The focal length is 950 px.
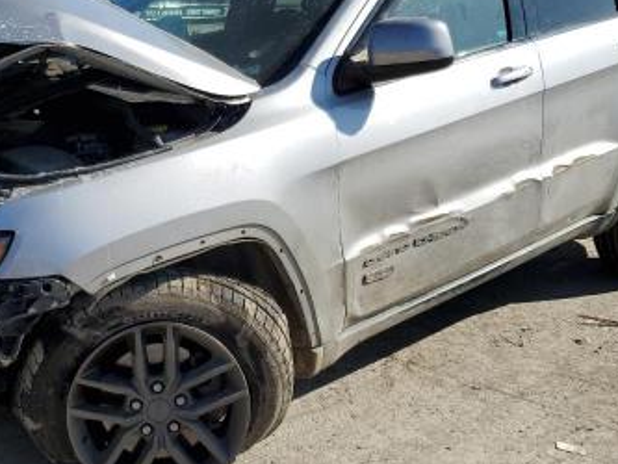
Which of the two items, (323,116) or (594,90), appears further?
(594,90)

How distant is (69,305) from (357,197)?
3.42ft

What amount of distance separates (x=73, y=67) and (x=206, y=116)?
581 millimetres

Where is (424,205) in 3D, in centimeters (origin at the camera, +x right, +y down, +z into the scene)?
(41, -10, 345)

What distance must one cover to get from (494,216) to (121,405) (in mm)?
1656

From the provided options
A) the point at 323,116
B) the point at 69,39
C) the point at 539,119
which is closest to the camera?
the point at 69,39

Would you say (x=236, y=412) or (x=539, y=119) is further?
(x=539, y=119)

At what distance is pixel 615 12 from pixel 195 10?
6.53 ft

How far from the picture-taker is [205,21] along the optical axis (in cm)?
370

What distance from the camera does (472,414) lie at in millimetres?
3565

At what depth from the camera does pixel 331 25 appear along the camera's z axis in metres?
3.32

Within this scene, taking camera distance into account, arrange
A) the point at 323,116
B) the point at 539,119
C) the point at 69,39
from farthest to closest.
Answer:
1. the point at 539,119
2. the point at 323,116
3. the point at 69,39

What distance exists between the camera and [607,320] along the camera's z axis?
446cm

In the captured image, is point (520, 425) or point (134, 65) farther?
point (520, 425)

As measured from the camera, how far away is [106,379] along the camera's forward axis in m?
2.85

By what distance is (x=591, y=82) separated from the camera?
4172 millimetres

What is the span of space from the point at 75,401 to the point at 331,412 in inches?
42.6

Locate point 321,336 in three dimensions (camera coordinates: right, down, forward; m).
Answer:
(0.04, 0.35, 3.22)

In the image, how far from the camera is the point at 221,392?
3003 mm

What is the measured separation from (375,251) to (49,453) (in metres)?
1.25

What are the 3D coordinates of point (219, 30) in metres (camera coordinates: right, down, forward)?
(-0.34, -0.77, 3.59)

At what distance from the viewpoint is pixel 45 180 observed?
268cm

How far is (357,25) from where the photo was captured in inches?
131
